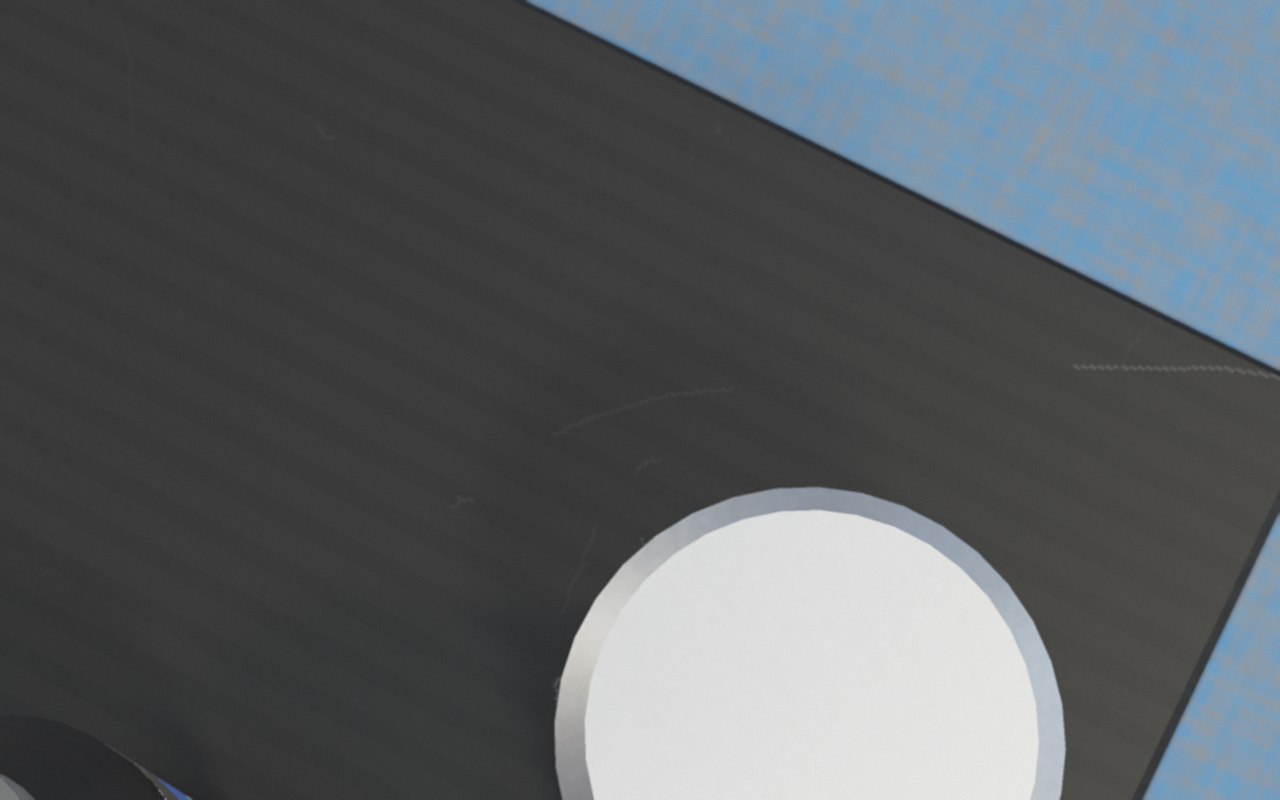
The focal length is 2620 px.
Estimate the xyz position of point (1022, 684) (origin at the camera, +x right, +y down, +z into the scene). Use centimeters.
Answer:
(4.9, 3.7, 33.7)

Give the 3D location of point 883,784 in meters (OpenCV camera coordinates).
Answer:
(0.031, 0.049, 0.333)

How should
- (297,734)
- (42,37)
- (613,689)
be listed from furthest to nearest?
(42,37), (297,734), (613,689)

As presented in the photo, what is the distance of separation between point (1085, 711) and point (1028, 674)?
0.13 meters

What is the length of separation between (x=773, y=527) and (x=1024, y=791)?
0.05 m

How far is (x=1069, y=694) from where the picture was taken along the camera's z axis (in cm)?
45.9

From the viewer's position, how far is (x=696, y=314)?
47.7 centimetres

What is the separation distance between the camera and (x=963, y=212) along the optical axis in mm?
1214

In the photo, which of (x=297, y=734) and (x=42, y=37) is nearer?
(x=297, y=734)

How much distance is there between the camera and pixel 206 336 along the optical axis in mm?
476

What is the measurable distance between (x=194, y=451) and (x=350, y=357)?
0.03m

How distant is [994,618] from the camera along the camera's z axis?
1.112ft

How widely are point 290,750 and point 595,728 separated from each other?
5.31 inches

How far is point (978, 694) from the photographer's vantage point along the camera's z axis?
13.24 inches

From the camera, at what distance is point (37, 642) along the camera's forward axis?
46.2cm

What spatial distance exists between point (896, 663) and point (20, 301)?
20.9 centimetres

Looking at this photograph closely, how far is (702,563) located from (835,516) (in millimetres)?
18

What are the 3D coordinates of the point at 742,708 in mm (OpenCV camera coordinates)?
(13, 40, 336)

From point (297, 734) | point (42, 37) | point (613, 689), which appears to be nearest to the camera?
point (613, 689)

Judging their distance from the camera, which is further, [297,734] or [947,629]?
[297,734]

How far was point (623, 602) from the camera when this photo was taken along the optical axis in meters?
0.34

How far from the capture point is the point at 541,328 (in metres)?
0.48

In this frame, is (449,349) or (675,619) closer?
(675,619)
